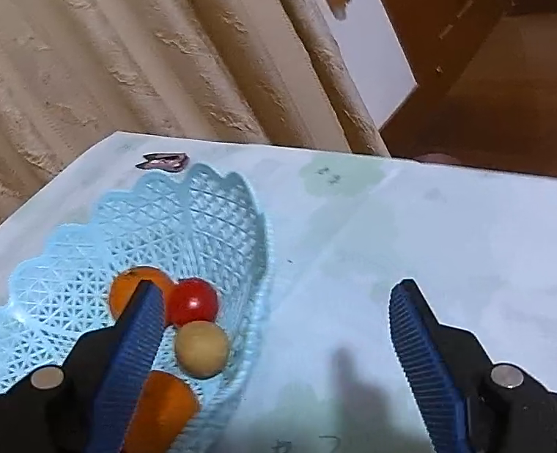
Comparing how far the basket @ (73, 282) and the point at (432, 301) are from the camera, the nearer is the point at (432, 301).
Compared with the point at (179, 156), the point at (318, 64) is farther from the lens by 57 cm.
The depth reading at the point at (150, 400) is 16 cm.
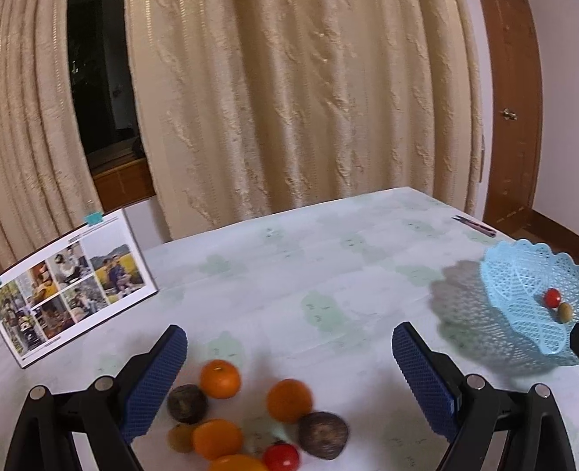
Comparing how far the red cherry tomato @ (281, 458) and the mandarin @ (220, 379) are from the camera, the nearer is the red cherry tomato.
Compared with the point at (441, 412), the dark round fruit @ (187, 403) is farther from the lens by 13 cm.
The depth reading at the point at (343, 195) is 77 cm.
